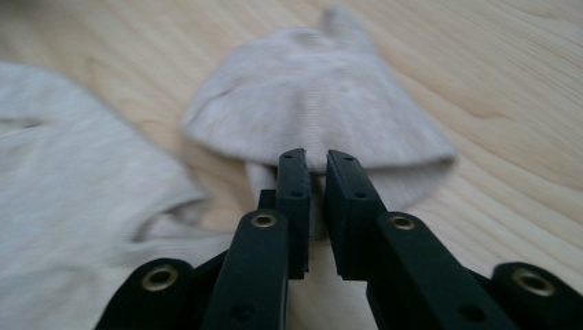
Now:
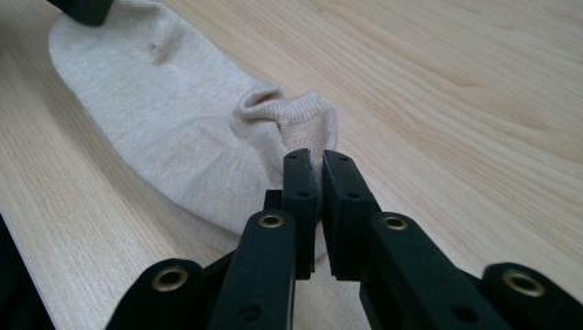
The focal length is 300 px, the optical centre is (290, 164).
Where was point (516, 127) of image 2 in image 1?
[556, 188]
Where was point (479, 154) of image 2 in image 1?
[500, 242]
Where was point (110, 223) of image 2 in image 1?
out of view
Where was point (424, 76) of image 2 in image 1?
[424, 101]
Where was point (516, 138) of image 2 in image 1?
[556, 209]
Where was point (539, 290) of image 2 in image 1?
on the gripper
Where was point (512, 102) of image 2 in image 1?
[550, 144]
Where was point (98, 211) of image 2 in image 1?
out of view
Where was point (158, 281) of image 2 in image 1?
on the gripper
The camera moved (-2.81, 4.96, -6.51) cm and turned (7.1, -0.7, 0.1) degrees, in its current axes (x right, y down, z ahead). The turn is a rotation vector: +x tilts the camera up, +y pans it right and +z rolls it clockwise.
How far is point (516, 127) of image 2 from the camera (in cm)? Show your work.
Same point in image 1: (556, 188)
Lens distortion: small
Corrected for the turn = (556, 188) rotated by (-7.1, 0.7, -0.1) degrees = (568, 226)
Shift in y = 226 - 127 = 99 px
Pixels from centre = 226 - 164 = 62 px
Depth = (focal length * move down - pixels from centre * move ahead) / shift = (300 * 4.96 - 62 * (-6.51)) / 99 = (1488 - (-403.62)) / 99 = 1891.62 / 99 = 19.1 cm
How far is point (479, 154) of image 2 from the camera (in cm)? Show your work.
Same point in image 1: (500, 242)
Lens distortion: small
Corrected for the turn = (500, 242) rotated by (-7.1, 0.7, -0.1) degrees = (515, 284)
Shift in y = 284 - 154 = 130 px
Pixels from centre = 284 - 164 = 120 px
Depth = (focal length * move down - pixels from centre * move ahead) / shift = (300 * 4.96 - 120 * (-6.51)) / 130 = (1488 - (-781.2)) / 130 = 2269.2 / 130 = 17.5 cm
